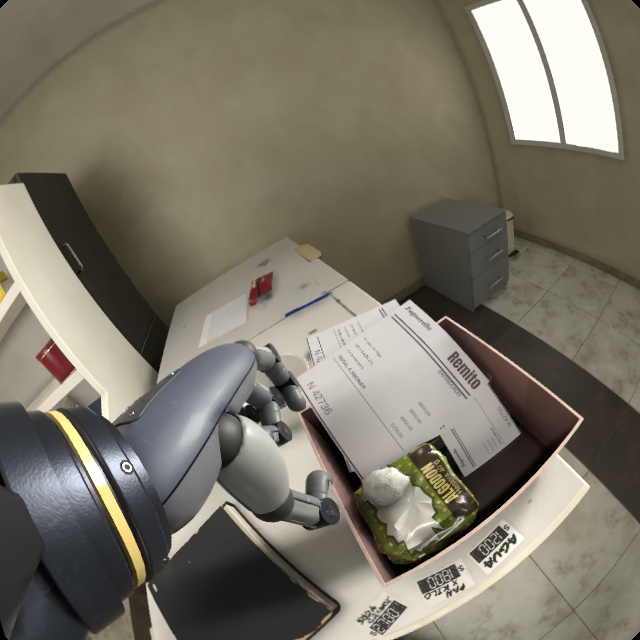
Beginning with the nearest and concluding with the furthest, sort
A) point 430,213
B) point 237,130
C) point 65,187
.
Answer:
point 65,187 < point 237,130 < point 430,213

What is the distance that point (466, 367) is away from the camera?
9.91 inches

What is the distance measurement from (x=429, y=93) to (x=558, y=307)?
1746 mm

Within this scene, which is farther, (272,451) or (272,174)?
(272,174)

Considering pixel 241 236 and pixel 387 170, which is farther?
pixel 387 170

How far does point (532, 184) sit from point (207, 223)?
97.13 inches

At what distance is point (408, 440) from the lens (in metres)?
0.231

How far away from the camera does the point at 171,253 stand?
52.22 inches

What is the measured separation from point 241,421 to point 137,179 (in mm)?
1568

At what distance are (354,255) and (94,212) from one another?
1.649 m

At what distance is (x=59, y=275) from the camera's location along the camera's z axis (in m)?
0.560

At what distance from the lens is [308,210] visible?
1505 millimetres

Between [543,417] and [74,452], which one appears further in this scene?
[543,417]

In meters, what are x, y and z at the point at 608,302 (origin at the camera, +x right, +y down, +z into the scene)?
(1.977, -0.120, 1.075)

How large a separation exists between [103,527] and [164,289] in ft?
5.365

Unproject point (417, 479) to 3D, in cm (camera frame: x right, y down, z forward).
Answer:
(8.0, 13.2, 18.5)

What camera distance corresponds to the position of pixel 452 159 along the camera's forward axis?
5.418ft

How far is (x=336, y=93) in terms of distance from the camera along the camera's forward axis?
1.202 metres

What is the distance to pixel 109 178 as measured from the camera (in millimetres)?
993

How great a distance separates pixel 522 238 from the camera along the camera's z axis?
1.968m

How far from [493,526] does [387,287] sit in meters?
1.859

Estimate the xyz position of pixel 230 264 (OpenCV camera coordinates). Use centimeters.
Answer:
(-52.1, -32.3, 148.7)

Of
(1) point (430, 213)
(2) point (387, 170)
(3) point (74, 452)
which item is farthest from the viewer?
(1) point (430, 213)
